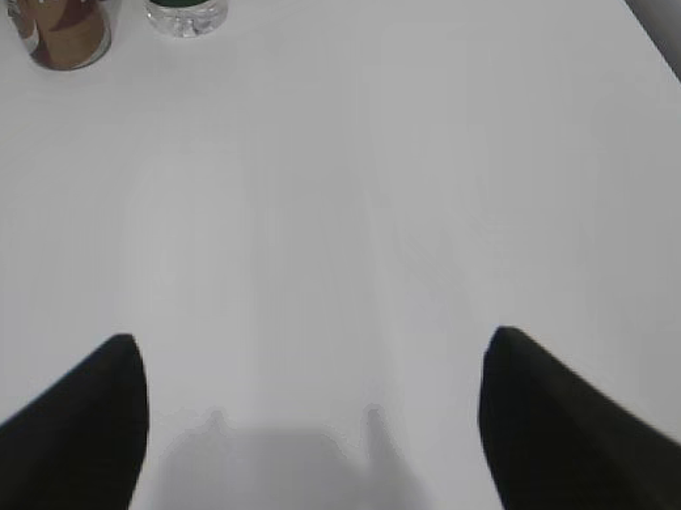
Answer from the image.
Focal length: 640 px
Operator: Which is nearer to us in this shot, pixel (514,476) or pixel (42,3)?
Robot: pixel (514,476)
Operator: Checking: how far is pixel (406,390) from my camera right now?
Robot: 23.3 centimeters
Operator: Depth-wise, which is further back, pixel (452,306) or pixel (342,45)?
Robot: pixel (342,45)
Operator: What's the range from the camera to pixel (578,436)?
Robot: 8.4 centimeters
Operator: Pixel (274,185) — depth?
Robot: 28.4 centimeters
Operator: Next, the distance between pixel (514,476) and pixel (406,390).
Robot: 12.6 centimeters
